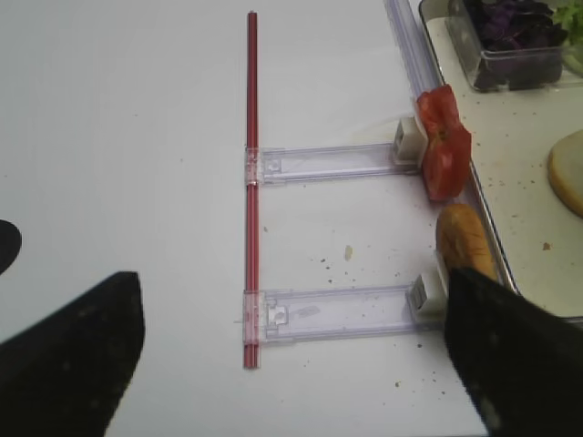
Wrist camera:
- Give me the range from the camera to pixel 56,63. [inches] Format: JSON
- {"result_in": 18.7}
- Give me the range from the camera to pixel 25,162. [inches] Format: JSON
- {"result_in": 16.0}
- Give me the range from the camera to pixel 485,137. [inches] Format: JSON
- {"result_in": 15.7}
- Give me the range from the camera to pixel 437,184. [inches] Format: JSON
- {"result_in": 13.4}
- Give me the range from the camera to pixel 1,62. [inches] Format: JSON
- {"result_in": 18.9}
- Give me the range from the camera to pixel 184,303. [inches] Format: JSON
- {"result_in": 12.9}
